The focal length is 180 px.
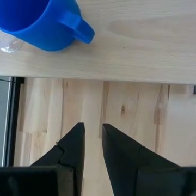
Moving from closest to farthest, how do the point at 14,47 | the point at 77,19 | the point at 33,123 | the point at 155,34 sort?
the point at 77,19, the point at 155,34, the point at 14,47, the point at 33,123

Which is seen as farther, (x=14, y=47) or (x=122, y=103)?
(x=122, y=103)

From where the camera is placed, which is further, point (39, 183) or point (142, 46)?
point (142, 46)

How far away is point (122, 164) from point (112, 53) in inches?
7.51

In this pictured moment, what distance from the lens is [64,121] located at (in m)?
0.412

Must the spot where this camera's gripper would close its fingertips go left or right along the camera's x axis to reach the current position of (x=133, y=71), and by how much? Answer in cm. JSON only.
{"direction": "right", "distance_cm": 4.8}

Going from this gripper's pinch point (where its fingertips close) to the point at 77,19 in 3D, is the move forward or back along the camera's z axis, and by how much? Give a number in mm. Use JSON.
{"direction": "forward", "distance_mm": 75}

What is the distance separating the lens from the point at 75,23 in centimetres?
18.5

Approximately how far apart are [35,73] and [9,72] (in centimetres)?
5.6

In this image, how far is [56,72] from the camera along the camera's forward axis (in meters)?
0.262

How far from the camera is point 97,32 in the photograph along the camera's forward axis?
24.8 cm

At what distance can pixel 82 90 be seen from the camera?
40.3 cm

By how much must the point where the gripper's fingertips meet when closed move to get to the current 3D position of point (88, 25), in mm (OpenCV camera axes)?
(-8, -102, 91)

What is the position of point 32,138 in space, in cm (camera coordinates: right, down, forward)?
(-16.9, 10.4, 43.5)

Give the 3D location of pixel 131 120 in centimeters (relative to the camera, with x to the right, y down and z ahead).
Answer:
(6.8, 4.5, 37.0)

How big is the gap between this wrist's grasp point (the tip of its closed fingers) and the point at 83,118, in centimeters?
29.3

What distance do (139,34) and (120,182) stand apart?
7.91 inches

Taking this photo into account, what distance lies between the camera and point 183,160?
0.342m

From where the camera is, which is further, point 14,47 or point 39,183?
point 14,47

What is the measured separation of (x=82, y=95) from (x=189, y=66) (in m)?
0.236

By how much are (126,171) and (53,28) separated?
167 mm

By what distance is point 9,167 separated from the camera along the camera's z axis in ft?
0.108

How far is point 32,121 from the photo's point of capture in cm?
43.7

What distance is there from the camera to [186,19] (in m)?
0.219

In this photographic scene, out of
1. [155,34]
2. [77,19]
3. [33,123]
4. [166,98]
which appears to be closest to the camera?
[77,19]

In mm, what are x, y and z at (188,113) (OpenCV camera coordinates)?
(164, 29, 343)

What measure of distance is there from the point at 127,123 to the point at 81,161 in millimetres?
303
